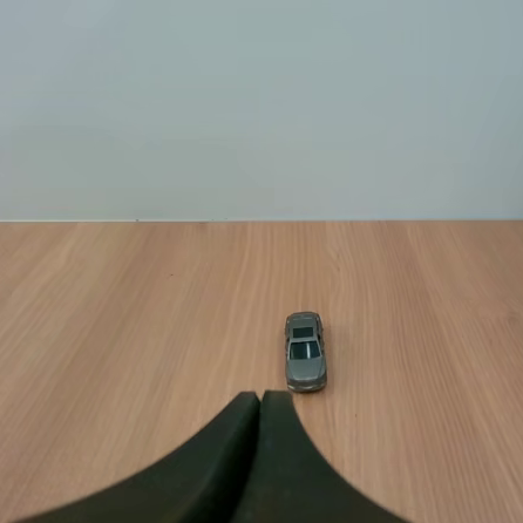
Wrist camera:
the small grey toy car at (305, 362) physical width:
24 mm.
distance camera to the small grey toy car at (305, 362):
292 mm.
